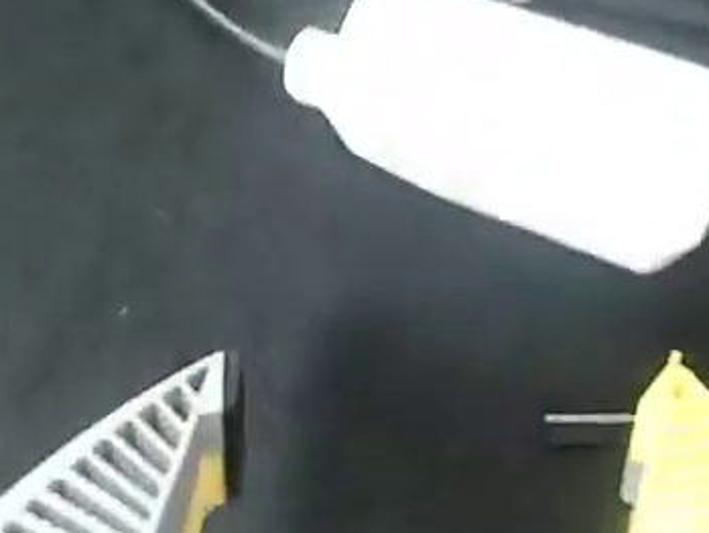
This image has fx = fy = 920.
How far does the camera sit from the surface at column 265, row 416? (in cm) 16.6 centimeters.
Would you say the surface at column 147, row 226 lies more than 9 centimeters from where the camera is? Answer yes or no. Yes.
Depth reading at the surface at column 523, row 434? (in cm) 15.8 centimeters.
Is the surface at column 397, row 251 less than 8 centimeters away from where the picture was taken? Answer yes or no. No.
please estimate depth for the surface at column 695, row 316
(in cm) 15.4 centimeters.
Need depth of the surface at column 458, row 493 from the camera. (in cm) 15.9 centimeters.
If I'm looking through this camera, how far away is the surface at column 403, row 489? (in cm) 16.1 centimeters.
